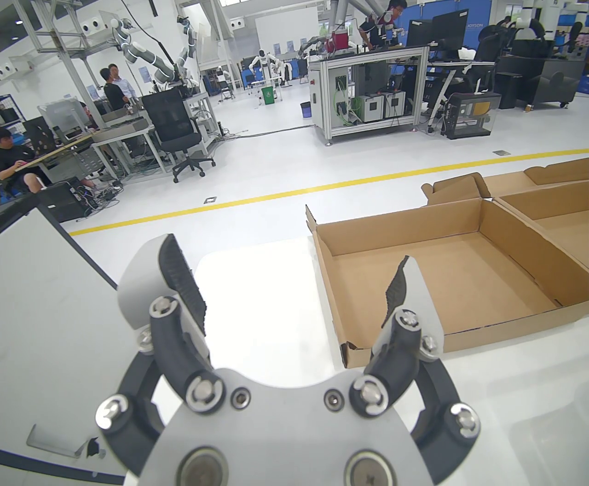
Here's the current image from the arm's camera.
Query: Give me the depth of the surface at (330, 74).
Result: The camera is 2.5 m from the surface at (330, 74).
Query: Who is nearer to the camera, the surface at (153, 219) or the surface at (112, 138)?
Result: The surface at (153, 219) is the nearer one.
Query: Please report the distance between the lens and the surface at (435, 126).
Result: Roughly 2.8 m from the viewpoint.
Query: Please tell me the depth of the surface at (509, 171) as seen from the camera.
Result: It's about 1.9 m away.
